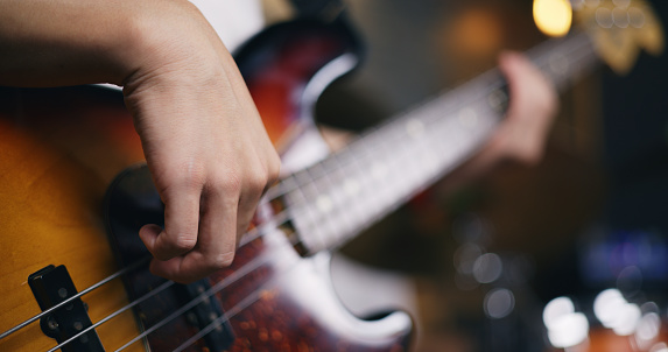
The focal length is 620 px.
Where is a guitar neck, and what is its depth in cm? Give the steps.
Location: (410, 150)
Endpoints: (292, 223), (588, 41)
Size in pixels = √((588 - 292)² + (223 - 41)²) = 347 px
Physical size ≈ 34.0 cm
Depth = focal length · physical size / size in pixels = 620 · 34.0 / 347 = 60.7 cm
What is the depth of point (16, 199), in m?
0.384
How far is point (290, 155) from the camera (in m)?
0.528
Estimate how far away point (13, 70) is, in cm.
36.9
